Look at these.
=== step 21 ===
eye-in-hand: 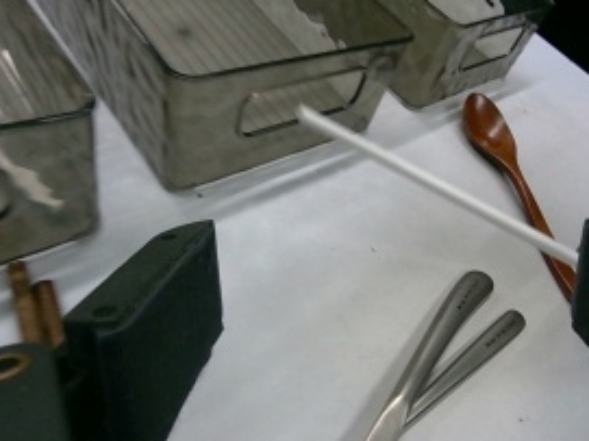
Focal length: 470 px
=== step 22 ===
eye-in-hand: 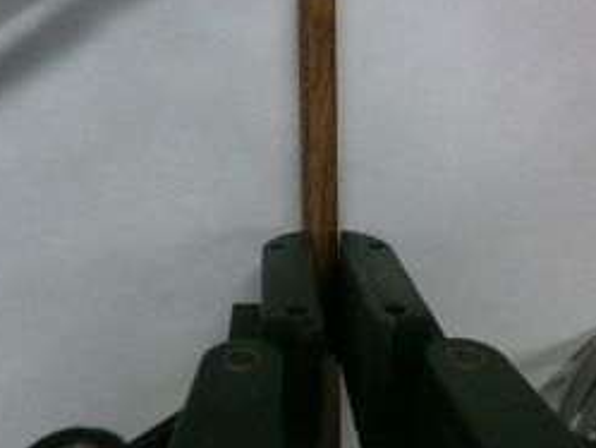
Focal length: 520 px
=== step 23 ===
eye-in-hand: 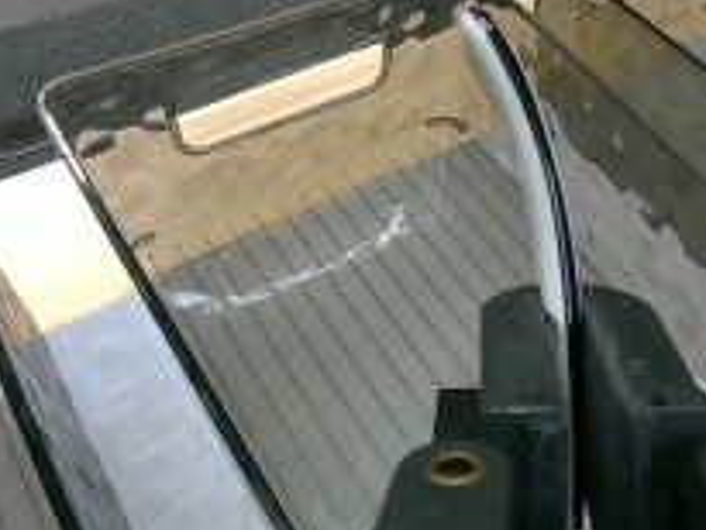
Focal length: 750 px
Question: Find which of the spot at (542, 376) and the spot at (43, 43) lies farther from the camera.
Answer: spot at (43, 43)

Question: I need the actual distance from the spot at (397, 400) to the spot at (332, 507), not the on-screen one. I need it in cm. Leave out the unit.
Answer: 4.1

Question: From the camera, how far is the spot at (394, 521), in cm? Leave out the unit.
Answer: 6.4

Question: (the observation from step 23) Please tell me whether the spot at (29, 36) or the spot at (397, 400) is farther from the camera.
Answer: spot at (29, 36)

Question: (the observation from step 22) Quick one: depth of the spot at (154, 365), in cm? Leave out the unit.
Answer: 10.5

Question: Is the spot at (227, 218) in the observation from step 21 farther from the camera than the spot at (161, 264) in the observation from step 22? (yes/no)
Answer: Yes

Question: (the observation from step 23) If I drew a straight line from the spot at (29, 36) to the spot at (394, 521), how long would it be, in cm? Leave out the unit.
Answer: 152.8

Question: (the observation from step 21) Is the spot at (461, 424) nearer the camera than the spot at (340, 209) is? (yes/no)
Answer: Yes

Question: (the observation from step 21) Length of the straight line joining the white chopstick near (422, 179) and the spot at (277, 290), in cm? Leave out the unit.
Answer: 13.2

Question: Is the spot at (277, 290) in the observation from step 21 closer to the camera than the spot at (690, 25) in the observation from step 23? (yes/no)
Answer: Yes

